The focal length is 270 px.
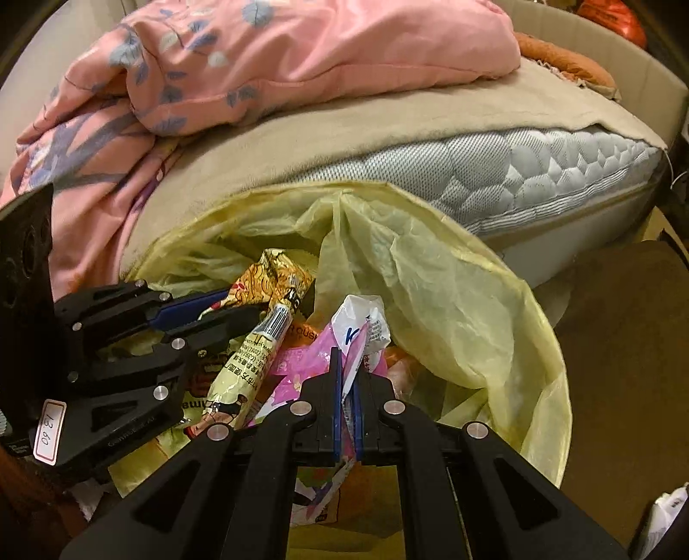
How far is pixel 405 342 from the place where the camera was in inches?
5.13

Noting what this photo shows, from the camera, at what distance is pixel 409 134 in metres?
0.175

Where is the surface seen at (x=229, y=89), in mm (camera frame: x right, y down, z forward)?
(-97, -167, 160)

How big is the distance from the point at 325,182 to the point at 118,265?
17.6cm

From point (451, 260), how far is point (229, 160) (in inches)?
7.03

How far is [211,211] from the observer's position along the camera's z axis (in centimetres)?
15.1

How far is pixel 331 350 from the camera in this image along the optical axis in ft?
0.381

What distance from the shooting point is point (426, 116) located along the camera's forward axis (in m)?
0.188

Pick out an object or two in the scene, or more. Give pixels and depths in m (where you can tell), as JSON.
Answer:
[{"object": "pink leaf-print quilt", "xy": [280, 56]}, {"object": "pink Kleenex tissue pack", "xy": [360, 340], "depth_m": 0.116}, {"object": "open bag", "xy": [452, 293], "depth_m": 0.112}, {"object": "snack wrapper", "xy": [263, 328], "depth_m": 0.131}, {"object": "mattress", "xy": [538, 172], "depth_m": 0.202}]

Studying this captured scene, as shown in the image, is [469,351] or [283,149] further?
[283,149]

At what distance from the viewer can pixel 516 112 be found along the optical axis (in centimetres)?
19.5

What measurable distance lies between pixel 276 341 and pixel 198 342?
0.040 meters

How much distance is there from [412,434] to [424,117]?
0.755 feet

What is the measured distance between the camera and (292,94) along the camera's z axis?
0.187 meters

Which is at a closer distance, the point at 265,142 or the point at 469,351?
the point at 469,351

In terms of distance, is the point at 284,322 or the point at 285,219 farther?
the point at 285,219

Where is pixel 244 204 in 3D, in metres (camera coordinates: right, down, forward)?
(-0.063, -0.054, 0.154)

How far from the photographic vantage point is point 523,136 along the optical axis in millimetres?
187
